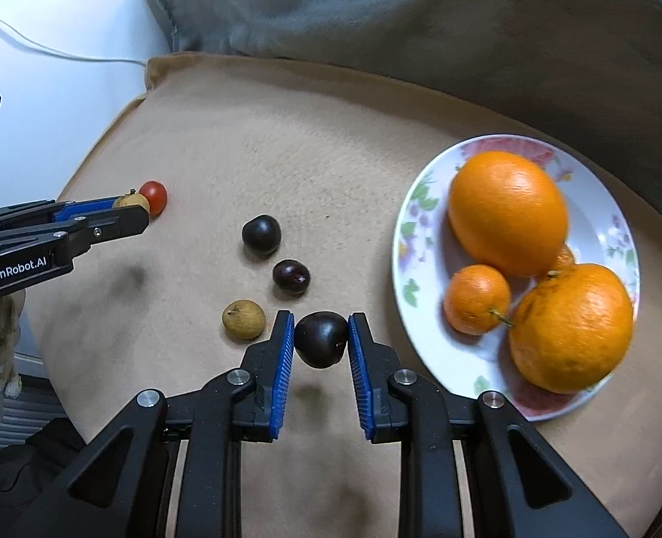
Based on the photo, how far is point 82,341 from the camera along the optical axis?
0.209m

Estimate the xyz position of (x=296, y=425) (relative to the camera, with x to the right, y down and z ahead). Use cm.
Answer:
(-2.0, 9.6, 16.2)

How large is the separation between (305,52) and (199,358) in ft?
0.907

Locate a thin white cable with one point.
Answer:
(42, 47)

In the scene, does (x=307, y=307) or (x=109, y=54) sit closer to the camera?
(x=307, y=307)

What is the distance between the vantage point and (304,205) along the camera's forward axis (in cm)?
21.1

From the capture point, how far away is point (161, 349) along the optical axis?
0.194 m

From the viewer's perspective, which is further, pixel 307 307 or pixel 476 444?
pixel 307 307

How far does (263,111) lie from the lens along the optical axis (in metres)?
0.253

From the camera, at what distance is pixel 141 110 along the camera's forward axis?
31.4cm

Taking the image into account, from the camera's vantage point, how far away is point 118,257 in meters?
0.232

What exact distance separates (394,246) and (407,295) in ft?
0.089

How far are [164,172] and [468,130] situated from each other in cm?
28.8

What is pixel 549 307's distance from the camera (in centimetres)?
10.6

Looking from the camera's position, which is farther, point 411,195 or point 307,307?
point 307,307

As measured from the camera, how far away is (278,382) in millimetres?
80

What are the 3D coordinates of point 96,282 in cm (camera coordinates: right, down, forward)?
(-23.4, 1.9, 22.8)

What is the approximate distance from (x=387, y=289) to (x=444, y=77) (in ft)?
0.540
